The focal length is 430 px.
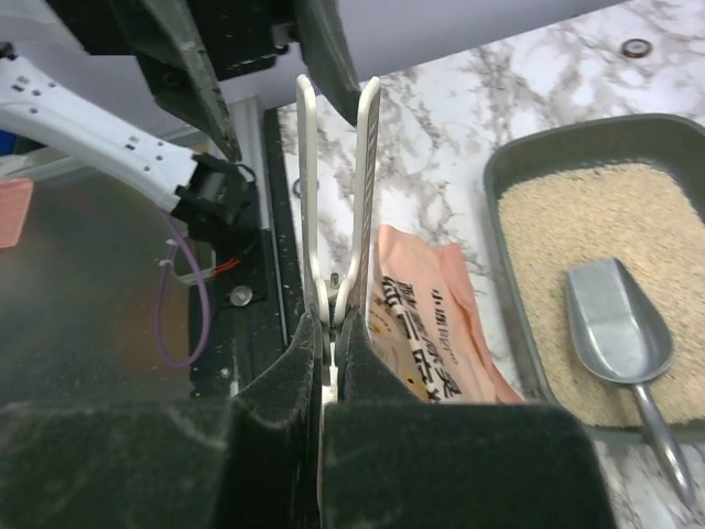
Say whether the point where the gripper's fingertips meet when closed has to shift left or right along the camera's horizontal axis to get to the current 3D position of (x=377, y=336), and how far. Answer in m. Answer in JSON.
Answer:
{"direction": "right", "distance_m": 0.023}

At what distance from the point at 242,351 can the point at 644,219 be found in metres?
0.51

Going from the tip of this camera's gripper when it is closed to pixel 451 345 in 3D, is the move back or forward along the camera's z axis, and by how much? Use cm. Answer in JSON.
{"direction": "forward", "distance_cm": 22.0}

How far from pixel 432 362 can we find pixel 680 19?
0.70m

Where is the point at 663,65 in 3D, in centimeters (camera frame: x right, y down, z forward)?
(43.9, -28.7, 60.9)

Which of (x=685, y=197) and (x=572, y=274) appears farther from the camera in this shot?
(x=685, y=197)

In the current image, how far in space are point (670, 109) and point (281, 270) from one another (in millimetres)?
567

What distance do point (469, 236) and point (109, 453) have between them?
546 millimetres

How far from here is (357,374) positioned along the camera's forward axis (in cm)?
9.2

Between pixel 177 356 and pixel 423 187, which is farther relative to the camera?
pixel 423 187

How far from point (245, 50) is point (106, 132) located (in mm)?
311

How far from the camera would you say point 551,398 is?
389 mm

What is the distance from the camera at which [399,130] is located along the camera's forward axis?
25.78 inches

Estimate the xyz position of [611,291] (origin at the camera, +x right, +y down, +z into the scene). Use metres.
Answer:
(0.265, 0.026, 0.444)

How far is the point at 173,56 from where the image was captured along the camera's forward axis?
6.53 inches

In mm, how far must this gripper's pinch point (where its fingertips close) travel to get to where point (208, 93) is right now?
89

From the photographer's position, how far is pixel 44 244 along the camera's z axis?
697mm

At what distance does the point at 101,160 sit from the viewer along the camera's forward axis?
438 mm

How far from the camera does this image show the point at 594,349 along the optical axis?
43.2cm

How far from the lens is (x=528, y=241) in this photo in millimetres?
522

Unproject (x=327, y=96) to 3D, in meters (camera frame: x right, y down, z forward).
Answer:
(-0.011, -0.068, 0.171)

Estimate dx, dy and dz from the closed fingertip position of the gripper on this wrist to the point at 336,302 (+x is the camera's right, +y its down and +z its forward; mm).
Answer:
(0, -8, -11)

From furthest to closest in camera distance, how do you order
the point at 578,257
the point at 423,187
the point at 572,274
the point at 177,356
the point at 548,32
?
the point at 548,32
the point at 423,187
the point at 177,356
the point at 578,257
the point at 572,274

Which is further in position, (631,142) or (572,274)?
(631,142)

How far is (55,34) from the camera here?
29.8 centimetres

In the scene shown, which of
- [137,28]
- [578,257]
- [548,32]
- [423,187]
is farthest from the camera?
[548,32]

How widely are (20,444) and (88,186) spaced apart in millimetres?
840
